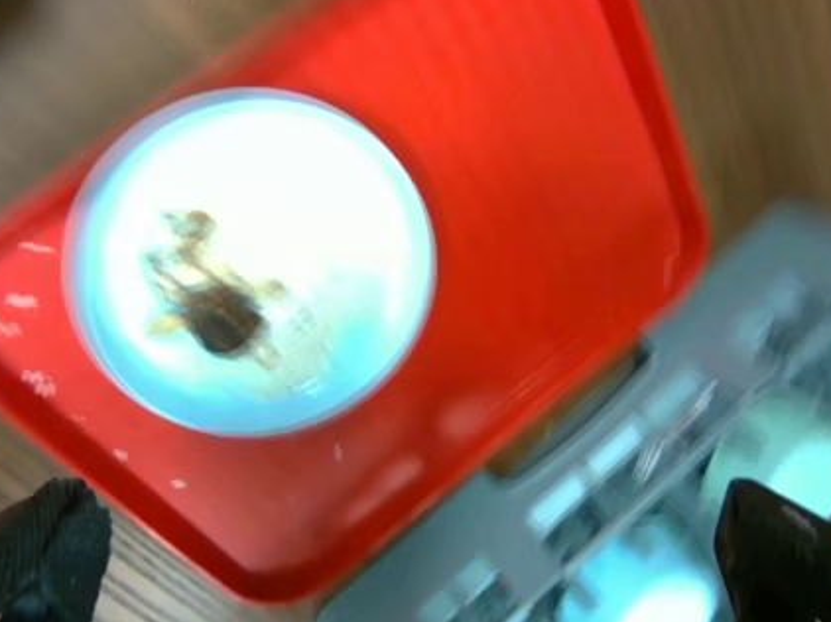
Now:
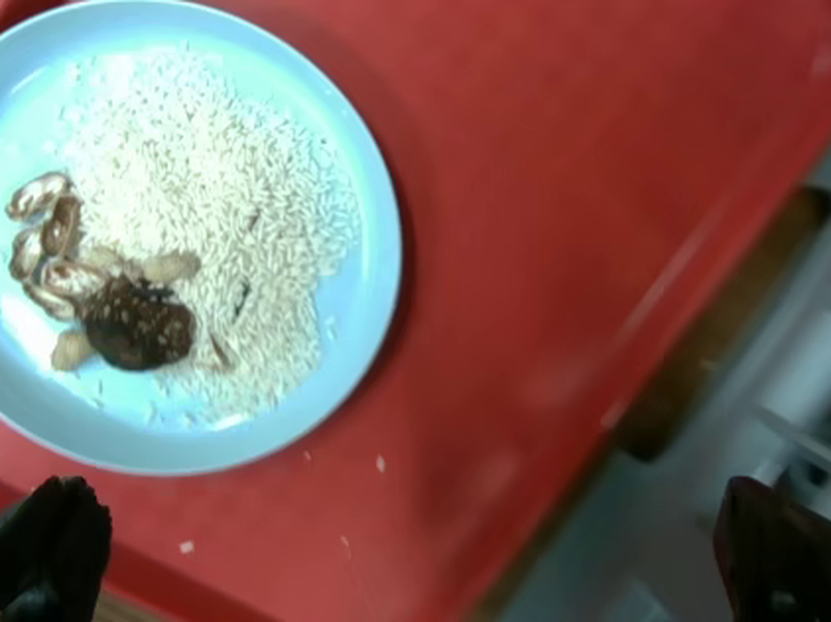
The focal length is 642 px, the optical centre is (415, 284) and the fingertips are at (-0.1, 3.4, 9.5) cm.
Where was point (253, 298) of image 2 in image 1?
[310, 324]
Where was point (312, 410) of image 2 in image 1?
[319, 410]
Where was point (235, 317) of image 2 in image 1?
[293, 334]
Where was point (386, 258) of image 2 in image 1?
[413, 310]
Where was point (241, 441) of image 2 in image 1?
[261, 419]
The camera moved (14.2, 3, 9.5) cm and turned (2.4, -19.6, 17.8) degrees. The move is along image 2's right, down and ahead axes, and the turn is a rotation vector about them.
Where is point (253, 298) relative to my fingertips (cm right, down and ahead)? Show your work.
In image 1: (310, 324)
Lens distortion: small
Corrected for the turn = (310, 324) rotated by (-2.4, 19.6, -17.8) degrees = (550, 347)
Shift in x = 550 - 253 = 297 px
Pixels from centre = 550 - 415 = 135 px
Depth = (focal length × move right - pixels from centre × move ahead) / shift = (642 × 14.2 - 135 × 9.5) / 297 = (9116.4 - 1282.5) / 297 = 7833.9 / 297 = 26.4 cm
Right of the camera = (x - centre x) × depth / focal length = (253 - 415) × 26.4 / 642 = -6.7 cm
Down from the camera = (y - centre y) × depth / focal length = (298 - 284) × 26.4 / 642 = 0.6 cm
Offset = (right, down, depth) - fingertips = (-6.7, 0.6, 26.4) - (-0.1, 3.4, 9.5) = (-6.6, -2.8, 16.9) cm
Would closing now pinch that exact spot? no
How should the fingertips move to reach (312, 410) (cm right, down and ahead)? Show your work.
In image 1: (319, 410)
Lens distortion: small
Corrected for the turn = (319, 410) rotated by (-2.4, 19.6, -17.8) degrees = (587, 430)
Shift in x = 587 - 312 = 275 px
Pixels from centre = 587 - 415 = 172 px
Depth = (focal length × move right - pixels from centre × move ahead) / shift = (642 × 14.2 - 172 × 9.5) / 275 = (9116.4 - 1634) / 275 = 7482.4 / 275 = 27.2 cm
Right of the camera = (x - centre x) × depth / focal length = (312 - 415) × 27.2 / 642 = -4.4 cm
Down from the camera = (y - centre y) × depth / focal length = (410 - 284) × 27.2 / 642 = 5.3 cm
Offset = (right, down, depth) - fingertips = (-4.4, 5.3, 27.2) - (-0.1, 3.4, 9.5) = (-4.3, 1.9, 17.7) cm
Would closing now pinch that exact spot? no
